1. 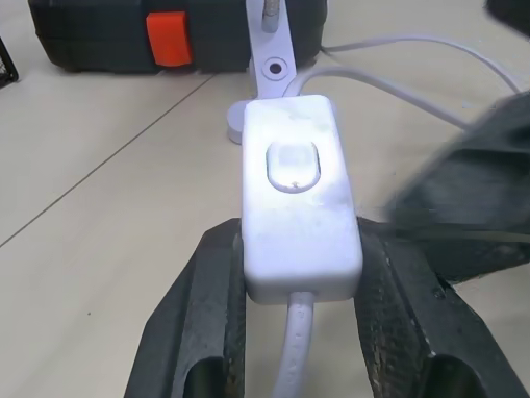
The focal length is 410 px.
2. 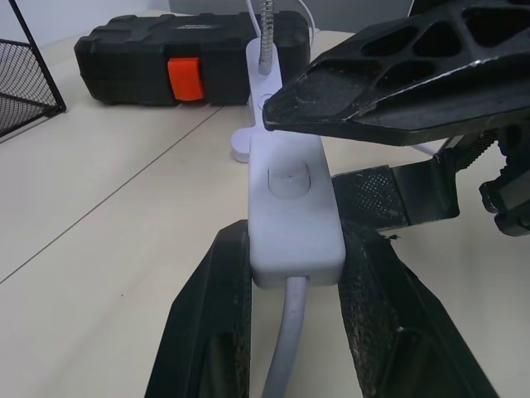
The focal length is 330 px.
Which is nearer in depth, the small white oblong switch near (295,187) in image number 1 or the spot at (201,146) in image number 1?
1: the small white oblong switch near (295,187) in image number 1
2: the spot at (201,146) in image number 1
1

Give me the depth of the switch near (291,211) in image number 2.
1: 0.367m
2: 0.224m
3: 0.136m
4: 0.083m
4

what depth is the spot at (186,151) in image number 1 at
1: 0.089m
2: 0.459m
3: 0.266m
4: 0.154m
3

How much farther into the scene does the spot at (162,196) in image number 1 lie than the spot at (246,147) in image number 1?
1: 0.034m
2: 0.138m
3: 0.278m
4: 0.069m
2

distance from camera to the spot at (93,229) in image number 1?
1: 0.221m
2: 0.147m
1

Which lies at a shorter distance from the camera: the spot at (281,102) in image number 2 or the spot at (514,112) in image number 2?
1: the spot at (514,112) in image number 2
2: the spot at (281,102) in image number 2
1

